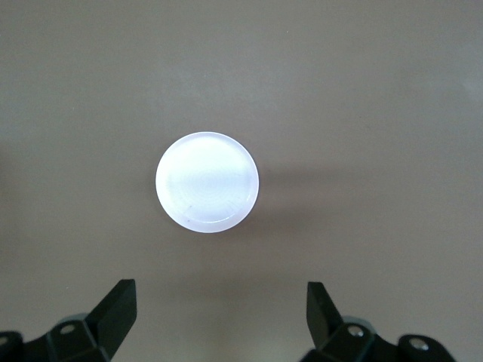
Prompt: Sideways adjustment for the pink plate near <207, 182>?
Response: 5.1 cm left.

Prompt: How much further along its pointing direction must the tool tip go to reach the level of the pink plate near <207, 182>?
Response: Roughly 38.3 cm.

